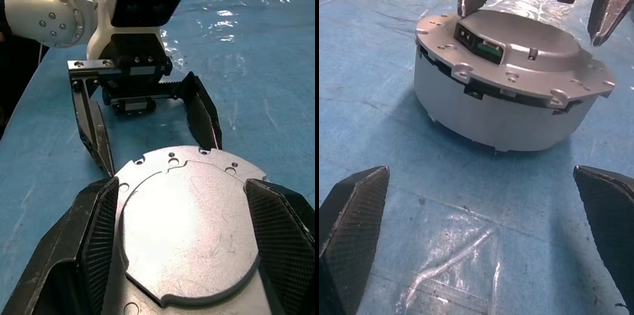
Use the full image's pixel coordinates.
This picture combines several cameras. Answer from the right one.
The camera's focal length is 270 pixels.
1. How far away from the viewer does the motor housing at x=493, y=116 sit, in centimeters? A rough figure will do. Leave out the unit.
11
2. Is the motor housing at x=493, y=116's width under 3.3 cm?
no
